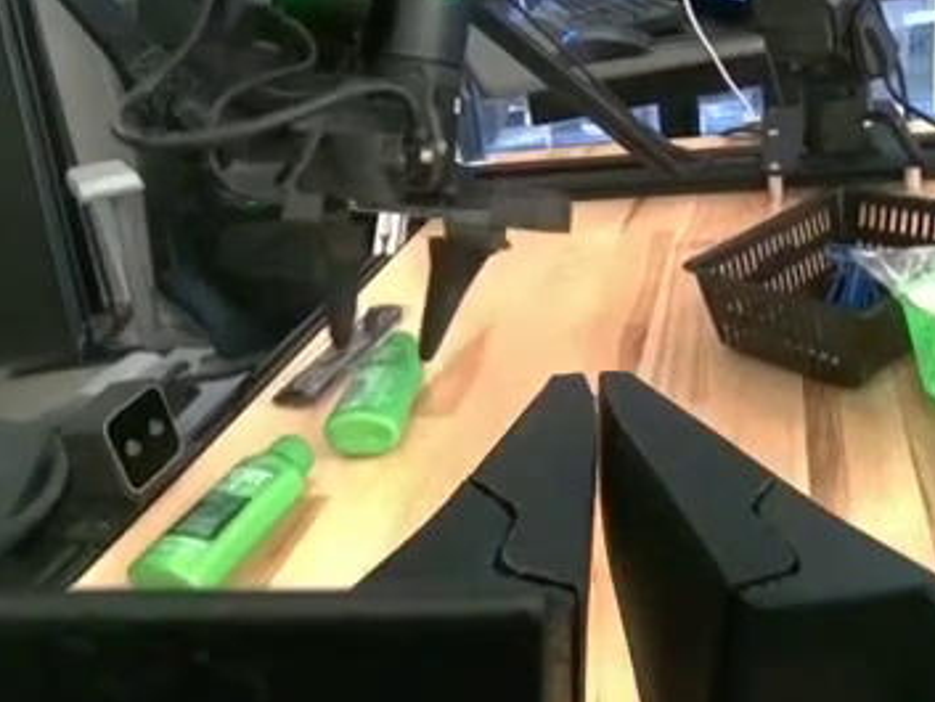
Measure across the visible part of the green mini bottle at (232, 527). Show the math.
Actual size ≈ 3.1 cm
Edges: (205, 498), (252, 548)
Size in the image = √((252 - 205)² + (548 - 498)²) = 69 px
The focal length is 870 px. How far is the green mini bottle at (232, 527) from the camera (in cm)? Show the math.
Depth = focal length × actual size / size in the image = 870 × 3.1 / 69 = 39.1 cm
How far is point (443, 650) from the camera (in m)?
0.04
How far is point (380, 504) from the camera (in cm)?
40.5
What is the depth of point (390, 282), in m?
0.67
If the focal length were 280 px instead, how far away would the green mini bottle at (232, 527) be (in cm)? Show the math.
Depth = focal length × actual size / size in the image = 280 × 3.1 / 69 = 12.6 cm
